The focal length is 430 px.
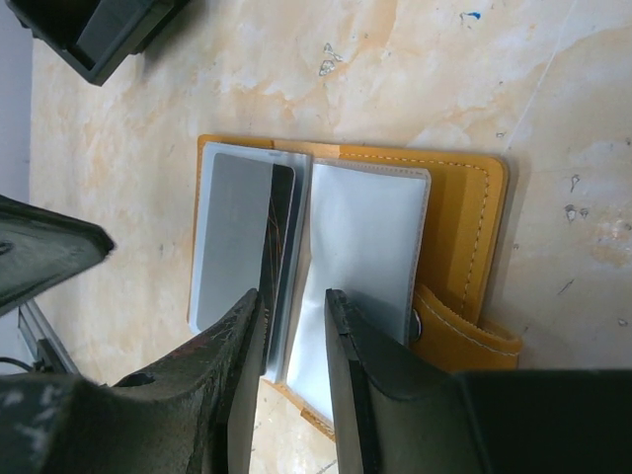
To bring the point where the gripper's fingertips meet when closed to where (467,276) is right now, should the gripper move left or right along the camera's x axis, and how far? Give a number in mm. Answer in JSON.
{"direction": "right", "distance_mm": 49}

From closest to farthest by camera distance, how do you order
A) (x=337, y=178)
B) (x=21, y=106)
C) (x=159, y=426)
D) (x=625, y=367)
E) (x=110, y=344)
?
(x=159, y=426) → (x=625, y=367) → (x=337, y=178) → (x=110, y=344) → (x=21, y=106)

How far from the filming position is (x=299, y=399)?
173 millimetres

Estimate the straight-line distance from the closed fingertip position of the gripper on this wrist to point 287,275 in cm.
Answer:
2.1

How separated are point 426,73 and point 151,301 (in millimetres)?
236

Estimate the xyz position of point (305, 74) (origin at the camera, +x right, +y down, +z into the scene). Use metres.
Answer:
(-0.004, -0.065, 0.172)

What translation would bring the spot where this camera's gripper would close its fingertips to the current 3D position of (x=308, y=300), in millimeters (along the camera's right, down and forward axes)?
(4, 3, 13)

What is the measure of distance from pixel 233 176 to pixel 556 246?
0.129 m

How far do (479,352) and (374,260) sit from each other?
0.040m

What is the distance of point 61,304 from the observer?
1.604 feet

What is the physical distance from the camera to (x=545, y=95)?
4.18 inches

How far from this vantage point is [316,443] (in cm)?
16.8

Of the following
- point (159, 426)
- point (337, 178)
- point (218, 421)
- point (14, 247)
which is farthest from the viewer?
point (14, 247)

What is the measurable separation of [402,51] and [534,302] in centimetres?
8.6

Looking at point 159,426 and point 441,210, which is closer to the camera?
point 159,426

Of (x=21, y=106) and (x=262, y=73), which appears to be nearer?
(x=262, y=73)

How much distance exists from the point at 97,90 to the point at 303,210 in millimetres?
319

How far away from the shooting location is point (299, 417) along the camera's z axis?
176 mm

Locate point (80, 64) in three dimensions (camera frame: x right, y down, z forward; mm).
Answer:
(-155, -113, 276)

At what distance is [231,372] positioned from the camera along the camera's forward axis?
88mm

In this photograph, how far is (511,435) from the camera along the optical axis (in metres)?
0.032

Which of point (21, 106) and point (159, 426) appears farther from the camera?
point (21, 106)

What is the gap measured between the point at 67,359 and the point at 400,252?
47.8 centimetres

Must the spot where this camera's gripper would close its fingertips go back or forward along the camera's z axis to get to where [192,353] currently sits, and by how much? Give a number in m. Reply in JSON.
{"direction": "back", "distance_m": 0.060}

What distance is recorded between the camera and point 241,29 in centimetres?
20.6

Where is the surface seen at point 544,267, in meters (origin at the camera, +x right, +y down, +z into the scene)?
(0.057, 0.007, 0.106)

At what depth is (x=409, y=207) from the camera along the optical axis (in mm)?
123
